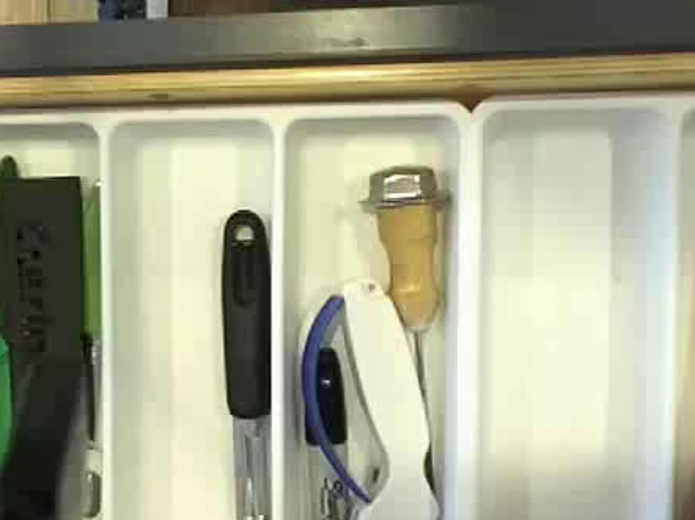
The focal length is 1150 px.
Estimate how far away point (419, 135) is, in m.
0.606
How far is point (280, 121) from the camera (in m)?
0.604
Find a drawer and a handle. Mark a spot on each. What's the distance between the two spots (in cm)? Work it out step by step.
Drawer: pixel (500, 121), depth ~ 59.2 cm
Handle: pixel (249, 263), depth ~ 61.0 cm
Gap in the image plane ~ 14.7 cm
Depth gap = 61.0 - 59.2 = 1.8 cm
Distance = sqrt(gap in the image plane**2 + depth gap**2) = sqrt(14.7**2 + 1.8**2) = 14.8 cm
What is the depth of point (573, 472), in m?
0.590
